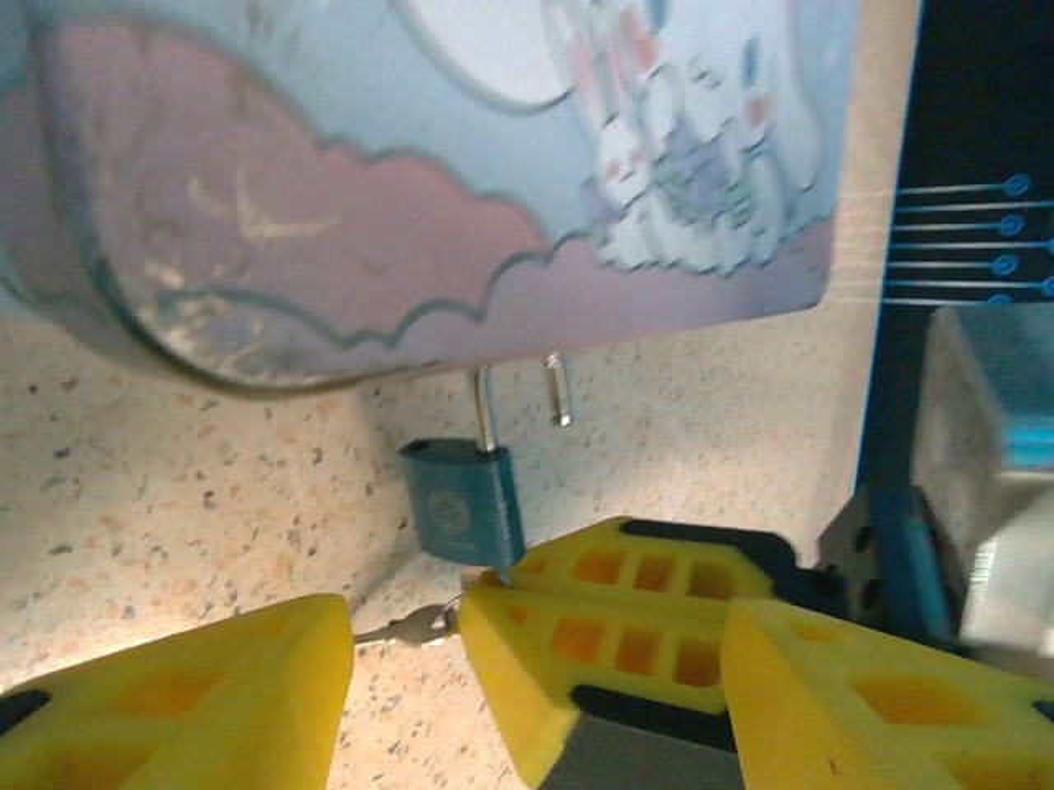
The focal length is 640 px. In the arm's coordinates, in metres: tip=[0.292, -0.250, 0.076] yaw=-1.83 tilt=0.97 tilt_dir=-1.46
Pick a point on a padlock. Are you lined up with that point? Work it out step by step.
Padlock: at (458, 478)
Where the gripper would land if lowered straight down: (276, 524)
Gap right in the image ≈ 0.020 m
Gap up in the image ≈ 0.011 m
Image right, in the arm's axes = (cos(yaw), sin(yaw)) = (cos(-1.83), sin(-1.83)) = (-0.256, -0.967)
Image up, in the arm's axes = (-sin(yaw), cos(yaw)) = (0.967, -0.256)
Move = gap right · image right + gap up · image up = 0.020 · (-0.256, -0.967) + 0.011 · (0.967, -0.256) = (0.006, -0.022) m
New position = tip + move = (0.292, -0.250) + (0.006, -0.022) = (0.298, -0.272) m
Distance to move = √(0.006² + (-0.022)²) = 0.023 m
Lined up (within 0.02 m)? 0.023 ≥ 0.02, so no
